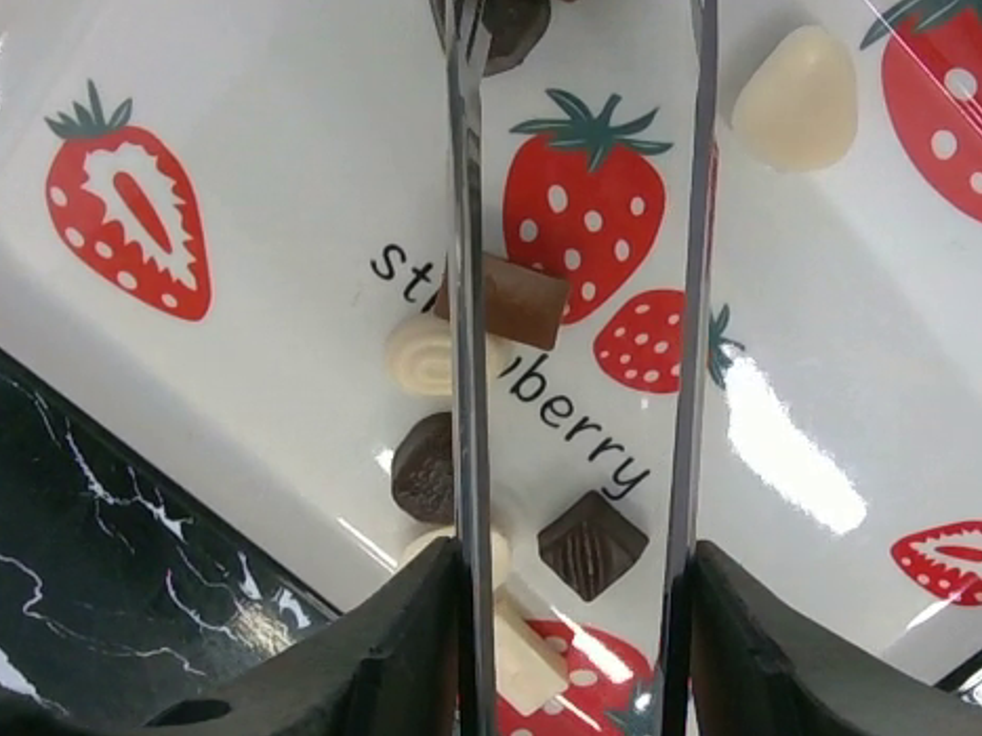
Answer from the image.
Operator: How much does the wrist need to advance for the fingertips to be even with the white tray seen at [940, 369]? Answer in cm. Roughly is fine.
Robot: Something like 10 centimeters.
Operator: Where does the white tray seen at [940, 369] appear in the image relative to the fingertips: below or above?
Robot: The white tray seen at [940, 369] appears above the fingertips in the image.
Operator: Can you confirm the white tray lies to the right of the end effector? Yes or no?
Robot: Yes
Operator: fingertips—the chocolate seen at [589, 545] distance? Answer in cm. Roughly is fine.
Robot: I estimate 11 centimeters.
